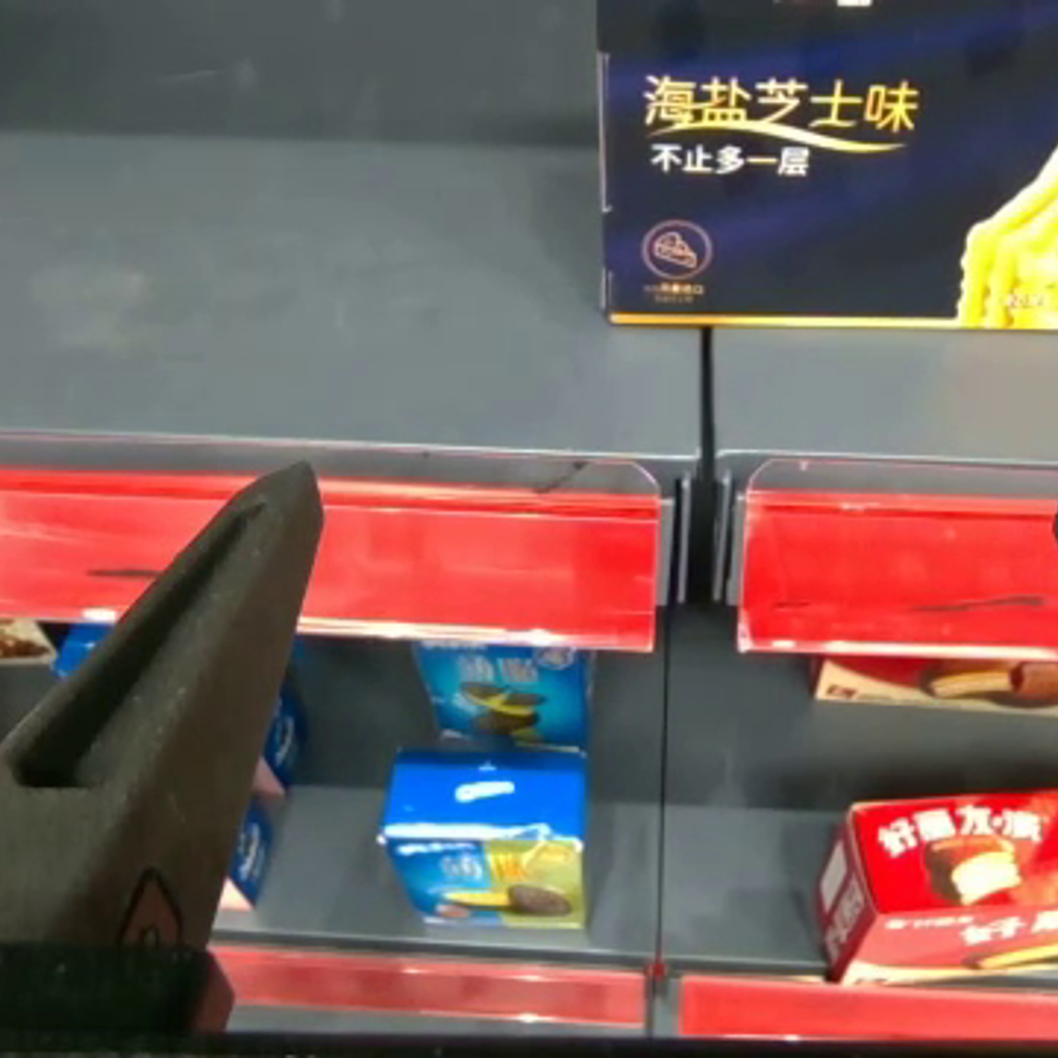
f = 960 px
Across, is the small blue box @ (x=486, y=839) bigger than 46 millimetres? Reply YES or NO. YES.
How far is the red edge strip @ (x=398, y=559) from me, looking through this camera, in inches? Approx. 9.4 inches.
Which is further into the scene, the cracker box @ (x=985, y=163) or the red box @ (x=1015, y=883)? The red box.
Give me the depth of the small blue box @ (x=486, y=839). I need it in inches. Approx. 18.1 inches.
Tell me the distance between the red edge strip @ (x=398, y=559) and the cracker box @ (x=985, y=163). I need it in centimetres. Approx. 16.9 centimetres.
